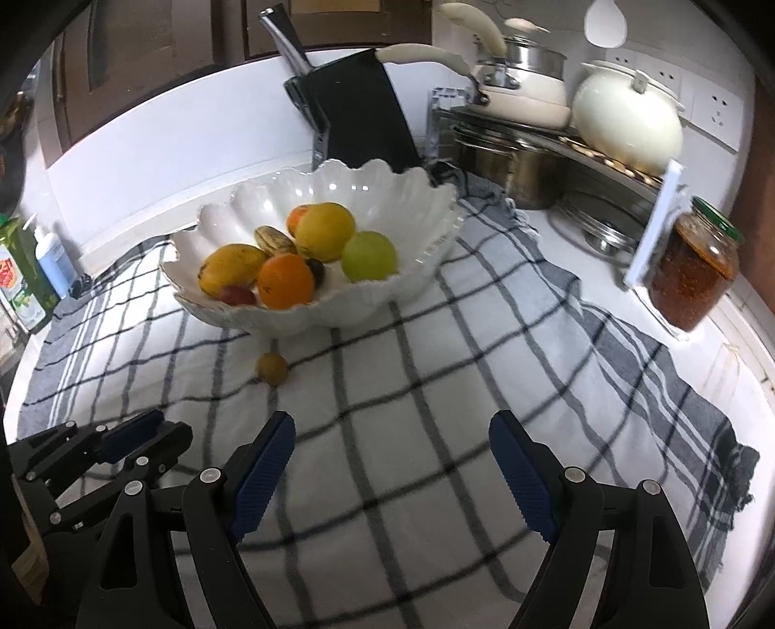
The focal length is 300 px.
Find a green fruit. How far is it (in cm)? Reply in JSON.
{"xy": [369, 256], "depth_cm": 23.4}
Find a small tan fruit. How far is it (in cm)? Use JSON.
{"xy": [270, 367], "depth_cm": 19.4}
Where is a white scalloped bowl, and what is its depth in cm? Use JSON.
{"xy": [421, 217], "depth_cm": 29.4}
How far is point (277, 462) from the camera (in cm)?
9.3
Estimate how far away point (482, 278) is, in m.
0.273
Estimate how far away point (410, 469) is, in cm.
16.3
